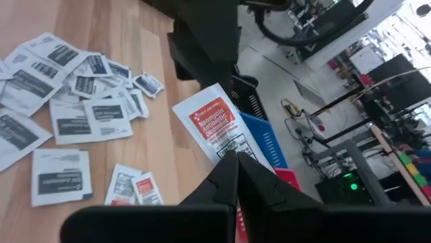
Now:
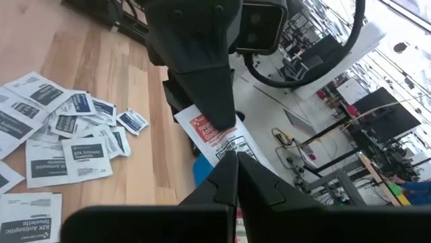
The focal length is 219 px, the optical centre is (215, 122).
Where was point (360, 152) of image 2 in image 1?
[370, 124]
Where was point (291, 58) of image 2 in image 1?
[303, 25]
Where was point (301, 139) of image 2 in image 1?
[310, 110]
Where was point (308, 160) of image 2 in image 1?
[316, 131]
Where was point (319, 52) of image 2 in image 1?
[333, 18]
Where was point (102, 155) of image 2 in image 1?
[121, 116]
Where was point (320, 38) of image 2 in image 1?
[335, 2]
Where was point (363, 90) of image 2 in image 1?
[378, 59]
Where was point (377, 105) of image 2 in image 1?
[393, 74]
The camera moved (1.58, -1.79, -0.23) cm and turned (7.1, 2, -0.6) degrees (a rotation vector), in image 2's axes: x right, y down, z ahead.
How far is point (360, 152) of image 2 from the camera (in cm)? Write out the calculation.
Match in image 1: (370, 124)
Lens distortion: small
Without the rotation = (370, 124) rotated by (-7.1, -2, 0.6) degrees = (360, 153)
Shift in y = 153 − 152 = 1 px, too small to triangulate
Depth by eye ≈ 284.6 cm
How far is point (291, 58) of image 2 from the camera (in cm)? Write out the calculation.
Match in image 1: (303, 25)
Lens distortion: small
Without the rotation = (303, 25) rotated by (-7.1, -2, 0.6) degrees = (291, 58)
Shift in x = 291 − 291 = 0 px, too small to triangulate
Depth by eye ≈ 479.3 cm
